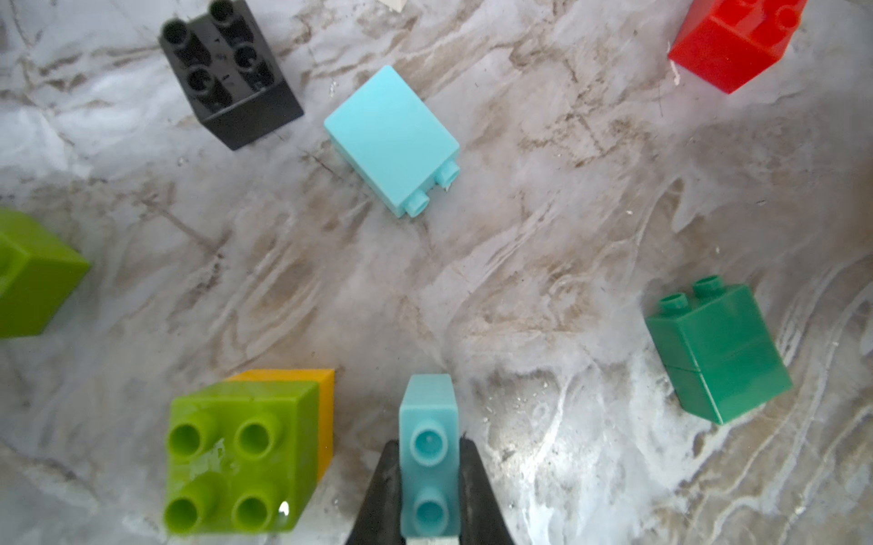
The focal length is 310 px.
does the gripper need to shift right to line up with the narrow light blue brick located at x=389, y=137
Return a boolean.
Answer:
false
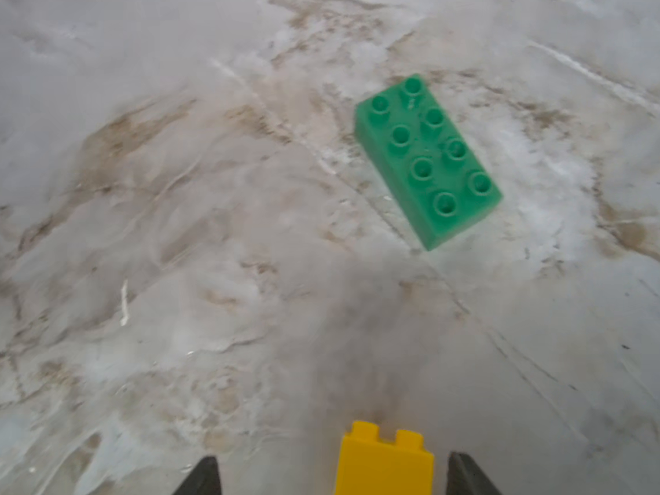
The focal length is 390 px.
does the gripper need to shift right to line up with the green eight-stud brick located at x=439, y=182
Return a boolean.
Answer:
true
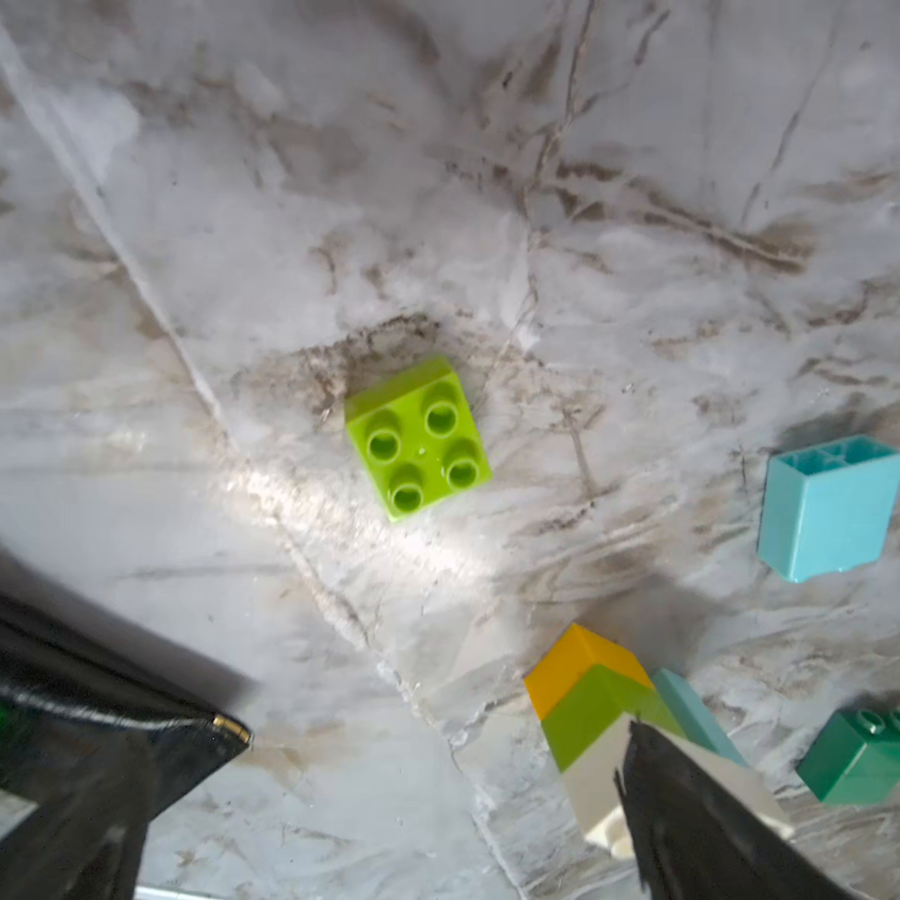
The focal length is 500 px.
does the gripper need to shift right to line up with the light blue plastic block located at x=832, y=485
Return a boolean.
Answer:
true
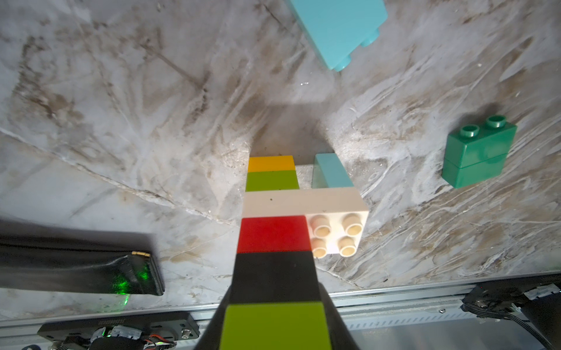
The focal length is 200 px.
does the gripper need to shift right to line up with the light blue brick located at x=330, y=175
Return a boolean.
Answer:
true
